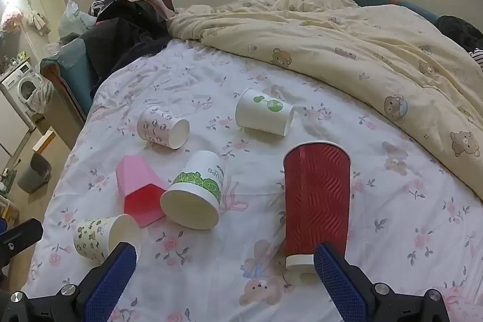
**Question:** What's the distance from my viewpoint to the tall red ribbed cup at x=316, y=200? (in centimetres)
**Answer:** About 19.8 cm.

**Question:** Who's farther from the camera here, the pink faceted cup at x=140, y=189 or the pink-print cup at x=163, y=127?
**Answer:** The pink-print cup, by depth.

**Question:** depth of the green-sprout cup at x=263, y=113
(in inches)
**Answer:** The camera is 12.5 in from the green-sprout cup at x=263, y=113.

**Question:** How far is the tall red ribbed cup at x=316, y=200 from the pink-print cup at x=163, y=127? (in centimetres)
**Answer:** Best guess: 25.0 cm.

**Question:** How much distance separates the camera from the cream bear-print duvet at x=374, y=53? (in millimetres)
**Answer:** The cream bear-print duvet at x=374, y=53 sits about 367 mm away.

